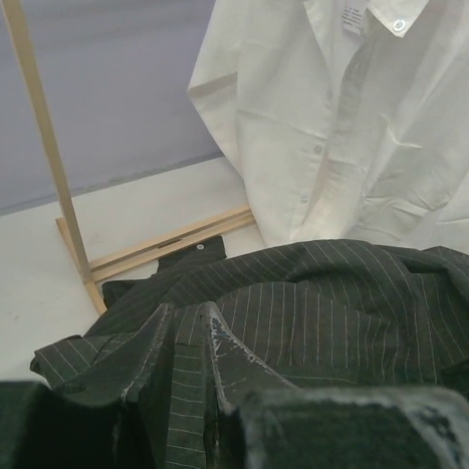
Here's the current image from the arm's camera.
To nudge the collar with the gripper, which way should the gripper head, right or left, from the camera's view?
Right
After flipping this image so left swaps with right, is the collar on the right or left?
Left
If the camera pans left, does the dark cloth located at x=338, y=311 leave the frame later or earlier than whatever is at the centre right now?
Earlier
